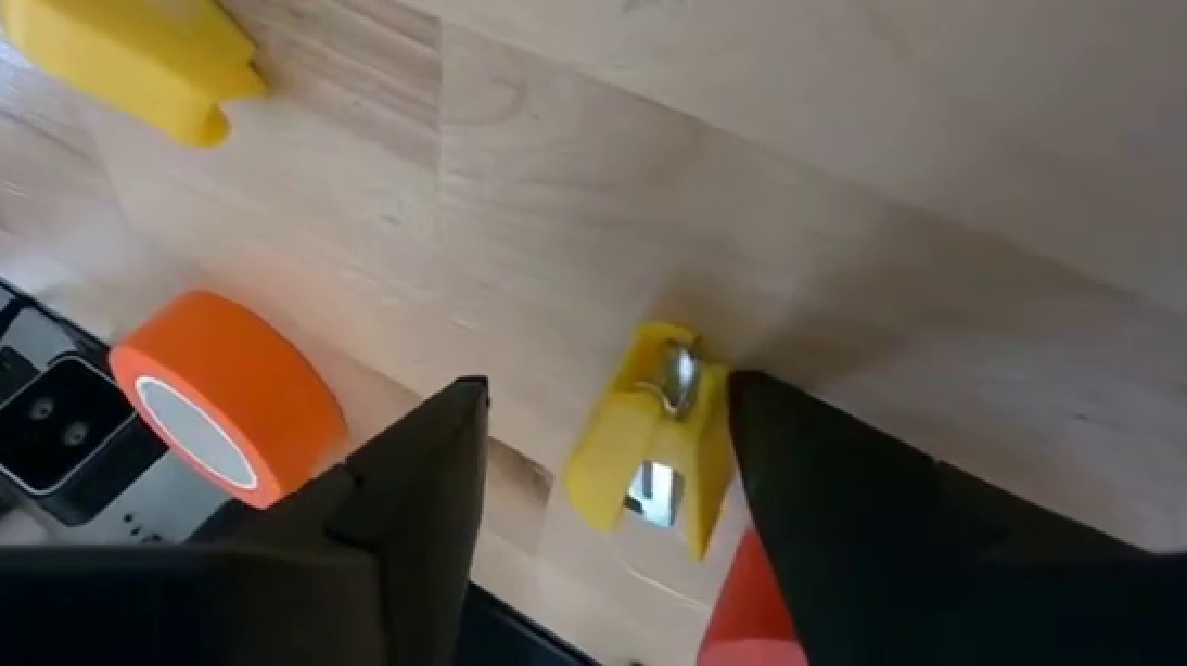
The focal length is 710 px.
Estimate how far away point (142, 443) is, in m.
0.254
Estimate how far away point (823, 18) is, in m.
0.071
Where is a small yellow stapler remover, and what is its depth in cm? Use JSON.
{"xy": [654, 454], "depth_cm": 10.1}
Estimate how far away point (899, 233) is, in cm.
8.2
